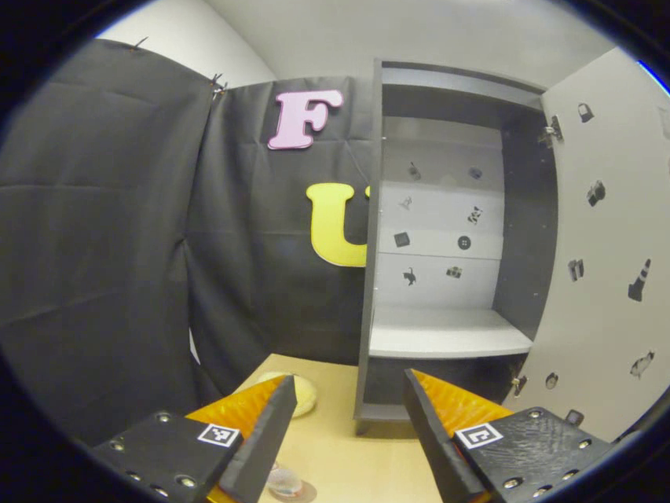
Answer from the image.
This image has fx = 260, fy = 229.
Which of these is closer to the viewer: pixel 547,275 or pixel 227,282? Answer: Pixel 547,275
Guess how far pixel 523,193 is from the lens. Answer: ~473 millimeters
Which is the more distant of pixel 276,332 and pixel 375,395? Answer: Pixel 276,332
